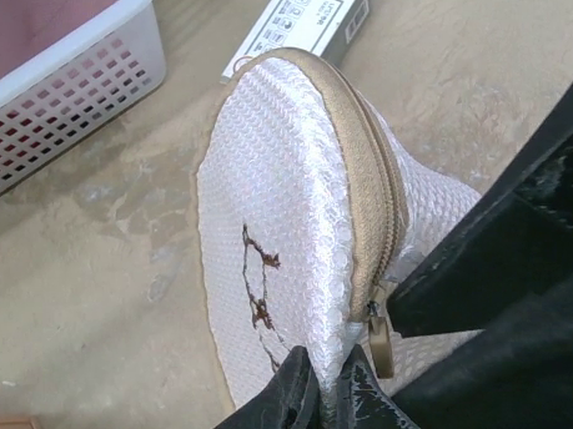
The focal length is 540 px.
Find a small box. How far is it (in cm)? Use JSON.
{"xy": [317, 11], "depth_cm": 36.3}
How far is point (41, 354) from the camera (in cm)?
35.1
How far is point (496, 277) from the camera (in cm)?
12.4
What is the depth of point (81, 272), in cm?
36.4
